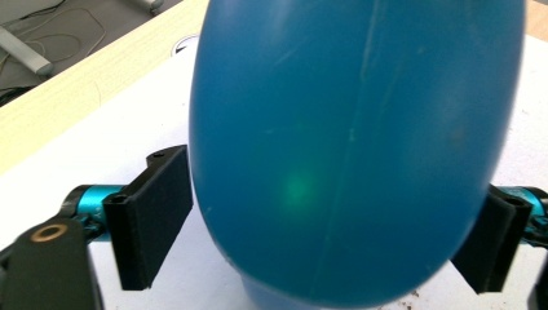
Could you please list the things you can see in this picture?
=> I can see a rounded blue object, black gripper fingers with teal parts, a white surface, a light wooden tabletop, and some cables on a grey floor.
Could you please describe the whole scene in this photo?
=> A smooth, rounded blue object fills the middle of the view, with black gripper fingers on either side of it. Beneath it is a white surface on a light wooden table. A grey floor with some cables can be seen in the top left corner.
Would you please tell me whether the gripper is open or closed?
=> The gripper's fingers are apart, with one on each side of the object between them.
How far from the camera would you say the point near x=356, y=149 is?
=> 4.9 cm
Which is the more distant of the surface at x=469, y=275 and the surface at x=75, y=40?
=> The surface at x=75, y=40
